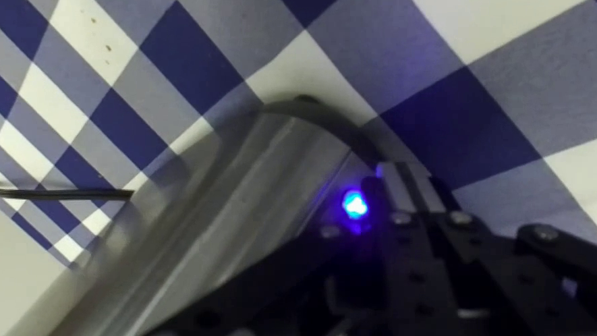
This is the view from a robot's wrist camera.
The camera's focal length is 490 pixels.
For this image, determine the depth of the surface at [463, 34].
That's 16.3 cm.
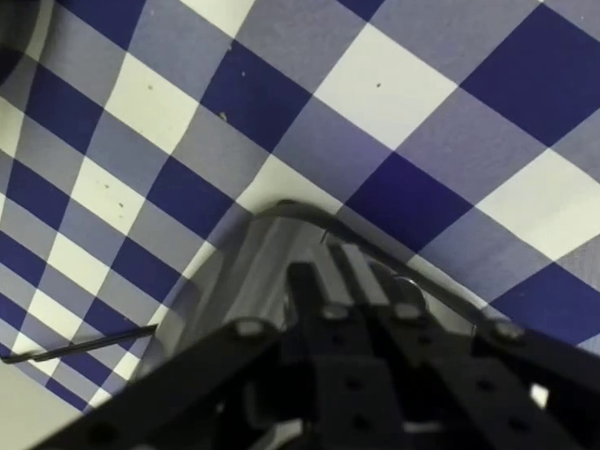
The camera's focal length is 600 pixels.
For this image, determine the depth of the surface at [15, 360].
That's 55.3 cm.
